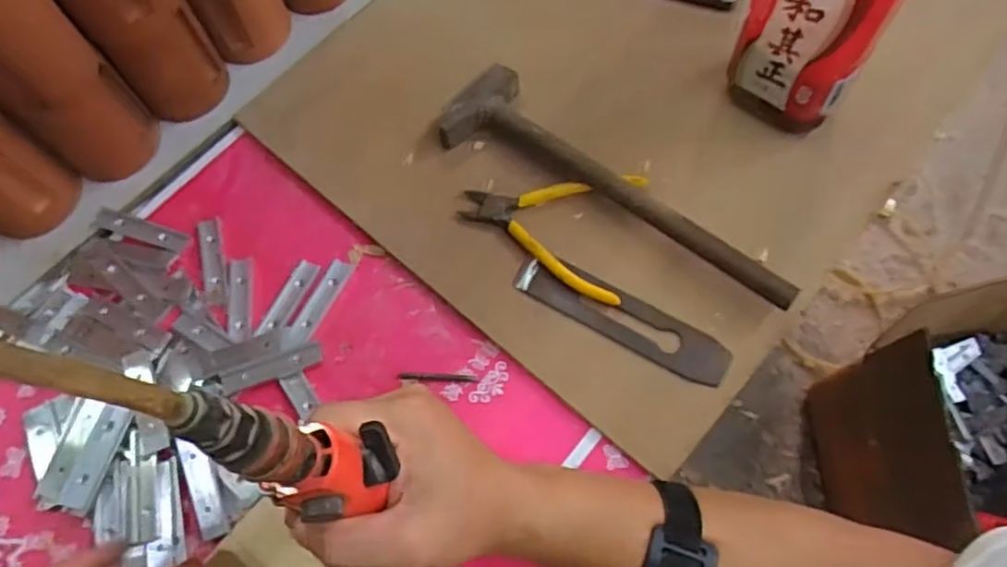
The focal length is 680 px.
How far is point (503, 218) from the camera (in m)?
0.533
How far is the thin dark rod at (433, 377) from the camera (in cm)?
51.4
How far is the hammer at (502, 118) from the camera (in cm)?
54.9
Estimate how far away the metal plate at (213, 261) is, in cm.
56.8
